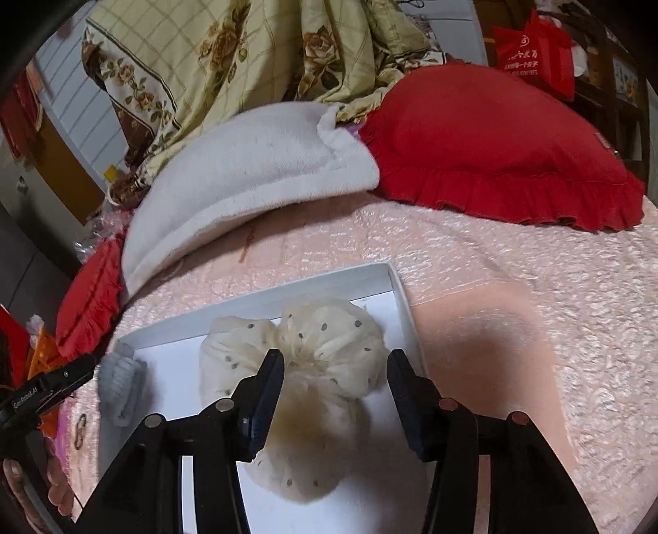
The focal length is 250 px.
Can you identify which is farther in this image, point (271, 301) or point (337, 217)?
point (337, 217)

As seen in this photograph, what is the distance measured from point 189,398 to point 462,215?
29.5 centimetres

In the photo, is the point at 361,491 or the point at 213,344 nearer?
the point at 361,491

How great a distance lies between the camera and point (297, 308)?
161 millimetres

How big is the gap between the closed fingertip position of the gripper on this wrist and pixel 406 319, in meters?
0.050

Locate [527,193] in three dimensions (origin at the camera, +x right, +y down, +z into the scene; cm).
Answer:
(17.3, -8.7, 16.2)

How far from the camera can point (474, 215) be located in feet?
0.627

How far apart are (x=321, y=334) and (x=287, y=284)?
0.167 feet

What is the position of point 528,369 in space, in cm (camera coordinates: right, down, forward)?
(12.0, 4.7, 11.4)

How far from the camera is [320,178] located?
0.204 metres

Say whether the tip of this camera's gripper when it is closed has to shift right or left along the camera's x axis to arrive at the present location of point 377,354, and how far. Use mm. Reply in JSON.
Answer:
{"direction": "right", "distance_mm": 25}

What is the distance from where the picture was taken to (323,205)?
26.9cm

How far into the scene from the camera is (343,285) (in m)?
0.174

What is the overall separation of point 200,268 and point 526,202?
367mm

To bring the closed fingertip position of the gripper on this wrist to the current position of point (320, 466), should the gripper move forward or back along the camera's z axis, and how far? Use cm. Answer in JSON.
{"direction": "back", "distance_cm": 2.2}

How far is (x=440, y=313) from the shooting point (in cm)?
15.5

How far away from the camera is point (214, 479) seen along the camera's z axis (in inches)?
1.75

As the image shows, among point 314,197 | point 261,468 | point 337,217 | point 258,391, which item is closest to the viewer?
point 258,391

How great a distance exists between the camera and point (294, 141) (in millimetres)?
209

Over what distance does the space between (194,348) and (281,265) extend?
12.0 cm

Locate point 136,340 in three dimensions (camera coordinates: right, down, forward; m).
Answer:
(-0.239, 0.060, 0.239)

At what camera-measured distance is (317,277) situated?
0.557 ft

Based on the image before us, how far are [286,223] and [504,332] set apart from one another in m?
0.240

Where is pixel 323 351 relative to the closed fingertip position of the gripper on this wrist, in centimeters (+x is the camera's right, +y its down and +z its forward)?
(-0.5, -0.3, 0.9)

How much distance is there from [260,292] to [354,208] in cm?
12.5

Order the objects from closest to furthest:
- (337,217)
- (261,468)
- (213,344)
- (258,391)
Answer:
(258,391), (261,468), (213,344), (337,217)

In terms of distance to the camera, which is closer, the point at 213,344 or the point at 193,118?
the point at 213,344
